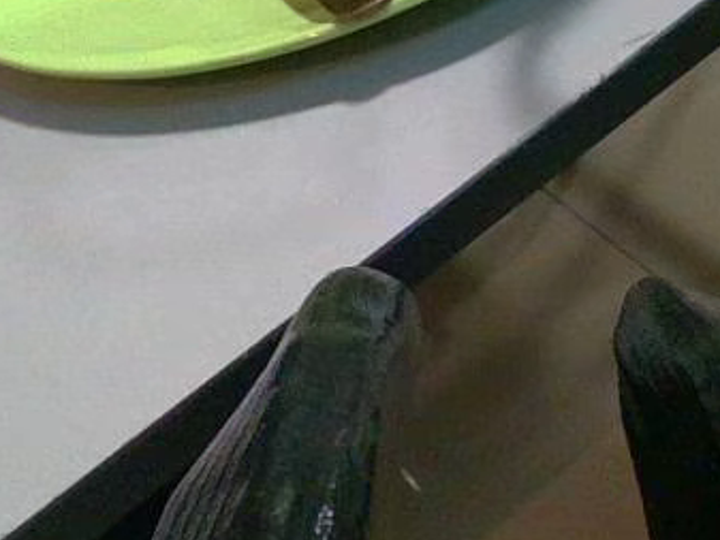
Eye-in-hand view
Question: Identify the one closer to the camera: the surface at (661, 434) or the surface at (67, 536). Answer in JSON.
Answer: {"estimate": "surface at (661, 434)"}

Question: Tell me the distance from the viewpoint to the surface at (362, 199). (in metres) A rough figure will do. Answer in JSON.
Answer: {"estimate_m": 0.18}

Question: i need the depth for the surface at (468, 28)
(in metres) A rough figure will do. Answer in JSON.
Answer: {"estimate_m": 0.20}

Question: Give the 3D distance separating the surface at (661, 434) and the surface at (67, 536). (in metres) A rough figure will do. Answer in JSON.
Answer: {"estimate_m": 0.13}

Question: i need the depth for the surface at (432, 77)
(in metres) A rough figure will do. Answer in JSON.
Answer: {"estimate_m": 0.20}

